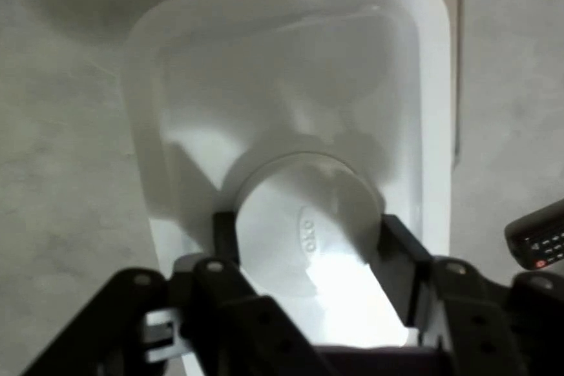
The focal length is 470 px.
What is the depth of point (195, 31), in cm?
14.2
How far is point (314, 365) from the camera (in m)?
0.081
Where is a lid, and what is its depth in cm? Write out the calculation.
Location: (287, 71)
Endpoints: (138, 159), (451, 154)
Span in the image = √((451 − 138)² + (159 − 154)²) = 313 px
Actual span ≈ 10.6 cm
Depth = focal length × actual span ÷ span in the image = 470 × 10.6 ÷ 313 = 15.9 cm
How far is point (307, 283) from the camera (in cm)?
16.5
